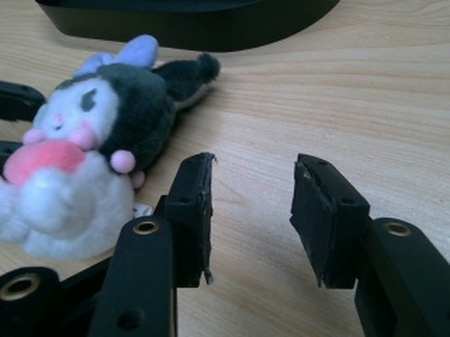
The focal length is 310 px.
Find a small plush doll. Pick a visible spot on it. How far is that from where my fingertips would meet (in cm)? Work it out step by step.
Where the fingertips would meet: pixel (252, 186), depth ≈ 11.2 cm
Small plush doll: pixel (56, 207), depth ≈ 10.3 cm
Forward = object depth - fingertip depth = 10.3 - 11.2 = -0.9 cm
Right of the fingertips ≈ -6.7 cm
Down from the fingertips ≈ 0.7 cm
Distance = sqrt(forward^2 + right^2 + down^2) = sqrt((-0.9)^2 + (-6.7)^2 + 0.7^2) = 6.8 cm
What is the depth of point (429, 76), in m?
0.153
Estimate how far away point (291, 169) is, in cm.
14.5
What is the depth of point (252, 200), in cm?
14.1
